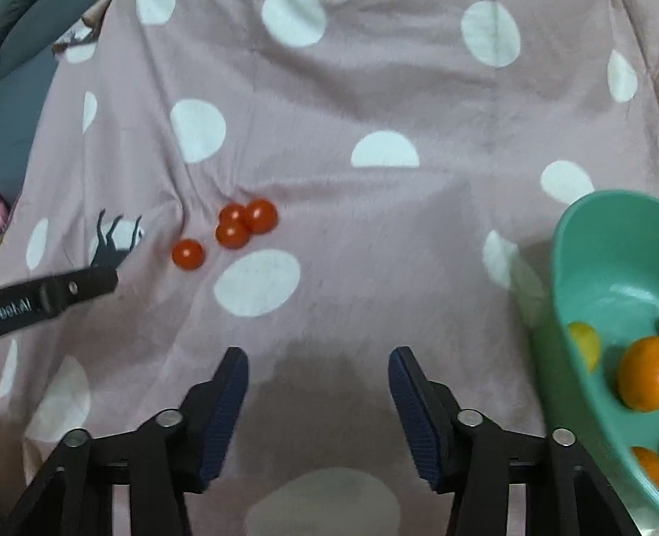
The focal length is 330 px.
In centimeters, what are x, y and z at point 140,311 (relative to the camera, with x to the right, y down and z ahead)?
(-15.0, 3.5, 23.5)

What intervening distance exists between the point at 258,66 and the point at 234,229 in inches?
7.18

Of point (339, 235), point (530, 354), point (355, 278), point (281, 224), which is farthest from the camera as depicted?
point (281, 224)

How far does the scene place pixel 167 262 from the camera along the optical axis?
0.277 m

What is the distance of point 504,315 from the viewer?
0.161m

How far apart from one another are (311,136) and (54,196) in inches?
13.50

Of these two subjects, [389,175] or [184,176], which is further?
[184,176]

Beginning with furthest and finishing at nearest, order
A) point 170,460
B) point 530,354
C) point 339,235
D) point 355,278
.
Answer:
point 339,235 > point 355,278 > point 530,354 > point 170,460

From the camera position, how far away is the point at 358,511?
4.76 inches

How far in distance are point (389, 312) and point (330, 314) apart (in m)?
0.039

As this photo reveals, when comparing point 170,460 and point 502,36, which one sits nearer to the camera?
point 170,460

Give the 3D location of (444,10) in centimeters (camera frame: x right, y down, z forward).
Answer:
(11.4, -24.8, 23.9)

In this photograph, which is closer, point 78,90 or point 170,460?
point 170,460

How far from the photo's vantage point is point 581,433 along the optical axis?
3.27 inches

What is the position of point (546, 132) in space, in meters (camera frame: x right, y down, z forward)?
(0.242, -0.148, 0.291)

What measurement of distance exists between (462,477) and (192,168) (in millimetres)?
325

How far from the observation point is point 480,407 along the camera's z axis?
137 mm

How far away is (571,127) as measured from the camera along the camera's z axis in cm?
28.2

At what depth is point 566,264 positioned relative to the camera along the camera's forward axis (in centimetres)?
15.6

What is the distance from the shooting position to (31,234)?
0.321 metres

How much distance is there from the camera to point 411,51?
26.9 centimetres

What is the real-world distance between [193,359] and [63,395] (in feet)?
0.331

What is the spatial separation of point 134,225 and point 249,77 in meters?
0.198
